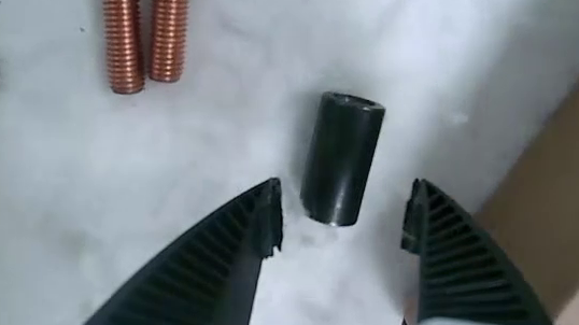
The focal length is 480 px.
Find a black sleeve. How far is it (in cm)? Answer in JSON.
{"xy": [342, 157], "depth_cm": 13.8}
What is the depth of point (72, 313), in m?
0.158
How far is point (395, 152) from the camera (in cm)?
15.2
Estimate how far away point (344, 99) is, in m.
0.139
